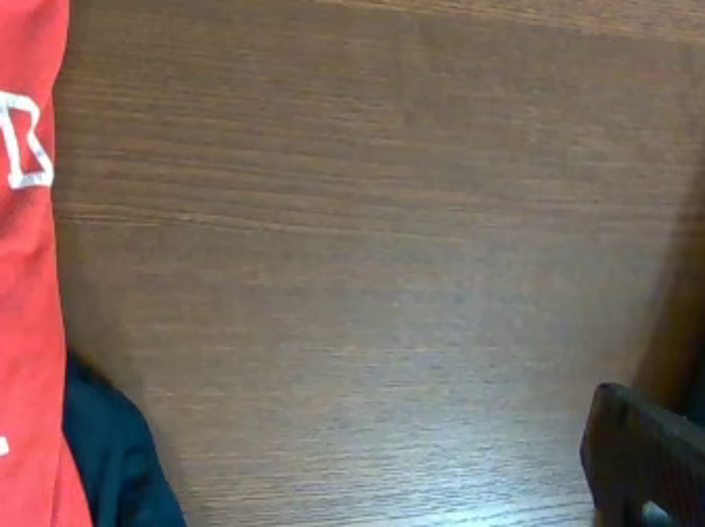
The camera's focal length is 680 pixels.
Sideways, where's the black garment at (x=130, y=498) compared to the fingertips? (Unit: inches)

I'd say 2.2 in left.

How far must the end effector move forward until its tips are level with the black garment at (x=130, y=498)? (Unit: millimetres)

129 mm along the approach axis.

